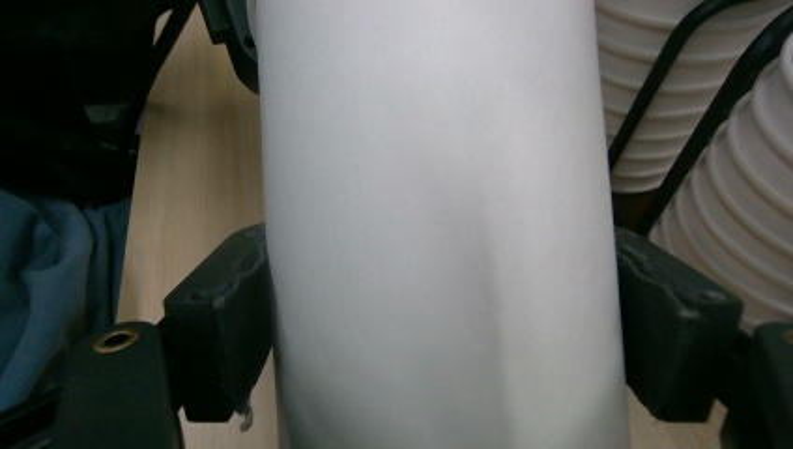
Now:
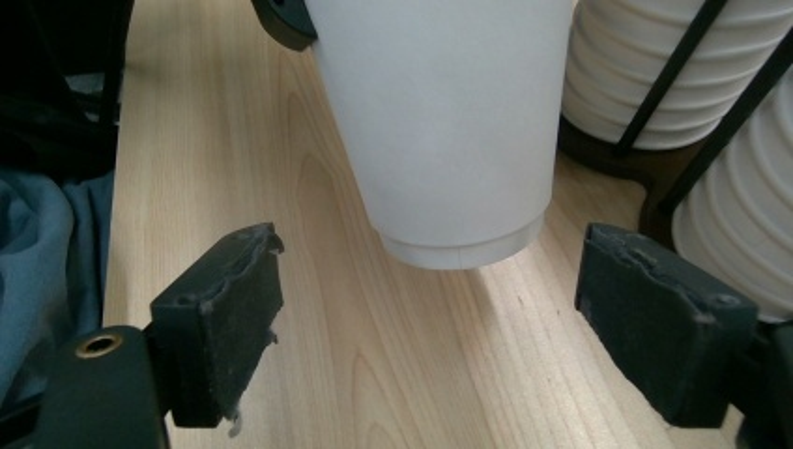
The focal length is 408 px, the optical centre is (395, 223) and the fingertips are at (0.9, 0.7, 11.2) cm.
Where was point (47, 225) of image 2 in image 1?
[71, 245]
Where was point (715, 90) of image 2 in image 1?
[665, 145]
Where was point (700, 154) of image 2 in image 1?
[660, 190]
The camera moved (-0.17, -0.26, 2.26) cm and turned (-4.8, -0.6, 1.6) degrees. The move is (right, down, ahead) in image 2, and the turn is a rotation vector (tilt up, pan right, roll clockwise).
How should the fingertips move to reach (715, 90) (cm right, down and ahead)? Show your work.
In image 1: (665, 145)
Lens distortion: small
Corrected for the turn = (665, 145) rotated by (4.8, 0.6, -1.6) degrees = (674, 100)
Disparity in x = 674 − 715 = -41 px
Pixels from centre = 674 − 395 = 279 px
Depth = (focal length × move right − pixels from centre × move ahead) / disparity = (408 × (-0.17) − 279 × 2.26) / (-41) = (-69.36 − 630.54) / (-41) = -699.9 / (-41) = 17.1 cm
Right of the camera ≈ 13.6 cm
Down from the camera ≈ -5.6 cm
Offset = (right, down, depth) − fingertips = (13.6, -5.6, 17.1) − (0.9, 0.7, 11.2) = (12.7, -6.3, 5.9) cm
If I closed now, would that point be between the fingertips? no
